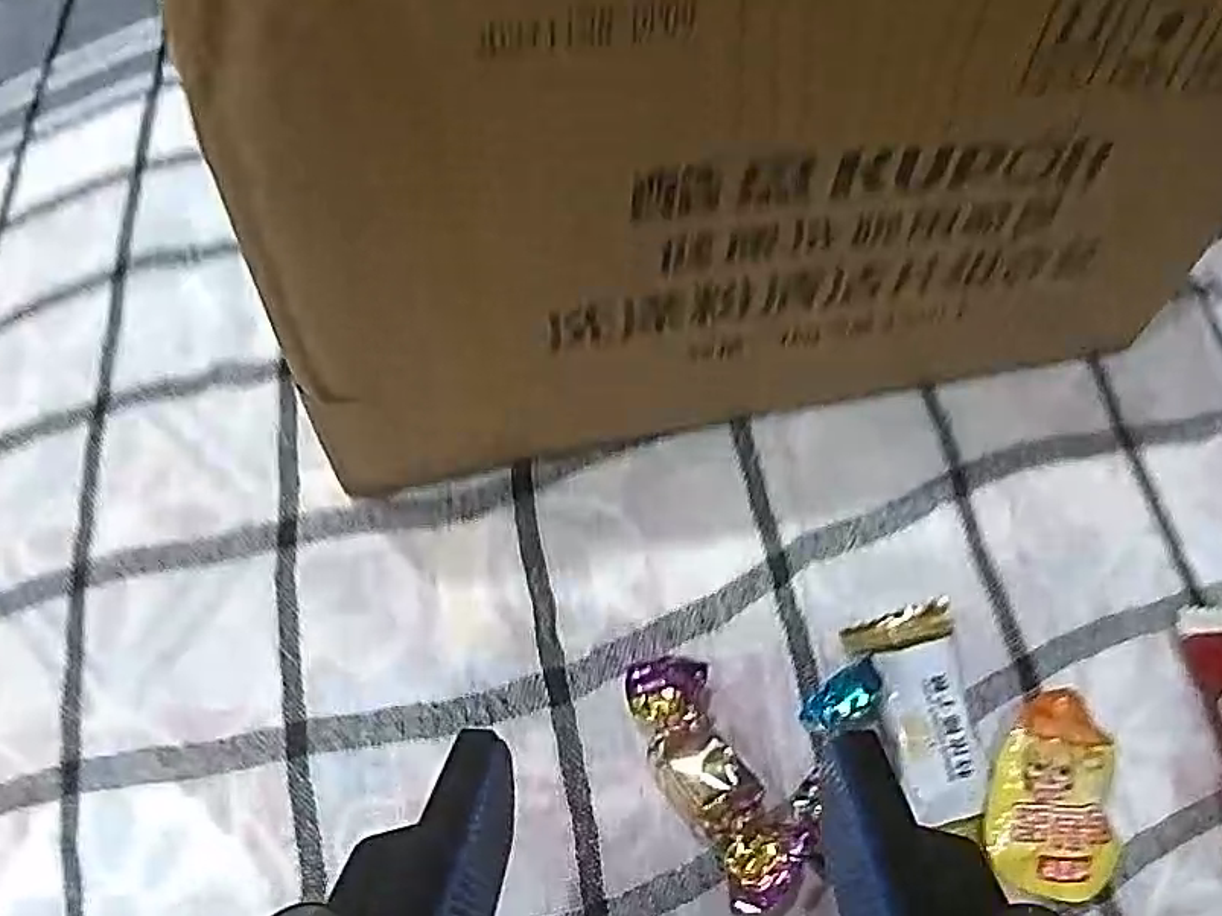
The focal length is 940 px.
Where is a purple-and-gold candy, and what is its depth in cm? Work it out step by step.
Pixel: (764, 839)
Edges: (650, 659), (791, 899)
Apparent size = √((791 − 650)² + (899 − 659)²) = 278 px
Real size ≈ 5.8 cm
Depth = focal length × real size ÷ apparent size = 940 × 5.8 ÷ 278 = 19.6 cm
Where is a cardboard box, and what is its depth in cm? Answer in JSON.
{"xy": [646, 55], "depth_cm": 12.6}
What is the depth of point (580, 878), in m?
0.186
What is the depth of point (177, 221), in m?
0.266
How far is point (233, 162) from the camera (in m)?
0.122
